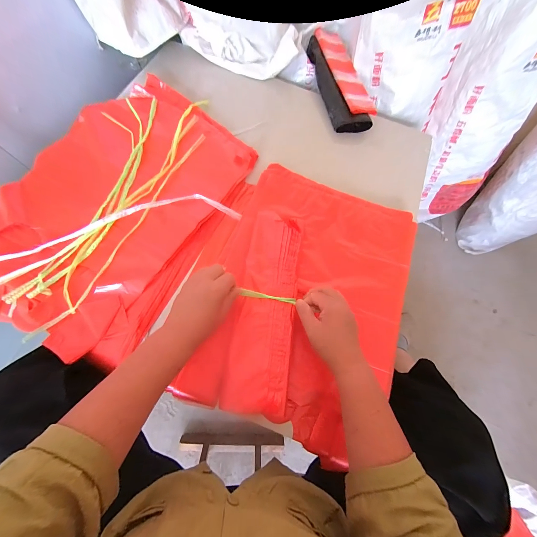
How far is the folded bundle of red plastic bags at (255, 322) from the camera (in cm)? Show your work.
Edges: (268, 210), (250, 414)
Real size ≈ 36.8 cm
Size in pixels = √((268 − 250)² + (414 − 210)²) = 205 px
Focal length ≈ 230 px
Depth = focal length × real size ÷ size in pixels = 230 × 36.8 ÷ 205 = 41.3 cm
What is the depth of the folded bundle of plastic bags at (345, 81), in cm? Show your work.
Edges: (319, 28), (359, 132)
Real size ≈ 29.7 cm
Size in pixels = √((359 − 319)² + (132 − 28)²) = 111 px
Depth = focal length × real size ÷ size in pixels = 230 × 29.7 ÷ 111 = 61.5 cm
